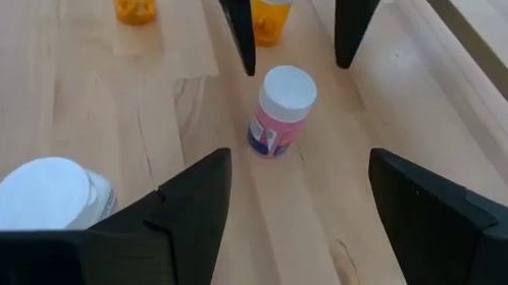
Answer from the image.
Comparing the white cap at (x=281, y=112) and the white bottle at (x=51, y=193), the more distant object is the white cap.
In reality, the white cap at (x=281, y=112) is 36 mm wide.
